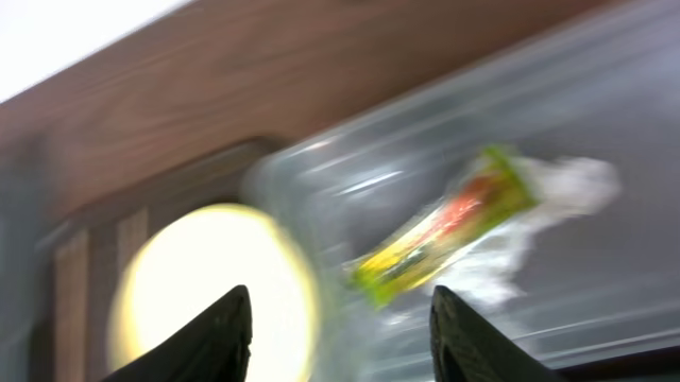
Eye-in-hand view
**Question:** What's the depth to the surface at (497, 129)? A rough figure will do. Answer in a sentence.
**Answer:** It's about 25 cm away.

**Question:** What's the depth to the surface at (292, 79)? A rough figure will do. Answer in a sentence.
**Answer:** It's about 31 cm away.

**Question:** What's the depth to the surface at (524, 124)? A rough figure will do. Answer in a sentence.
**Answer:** It's about 24 cm away.

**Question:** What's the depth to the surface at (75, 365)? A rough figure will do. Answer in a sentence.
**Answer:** It's about 32 cm away.

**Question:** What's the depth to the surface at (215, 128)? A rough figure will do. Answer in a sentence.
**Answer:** It's about 33 cm away.

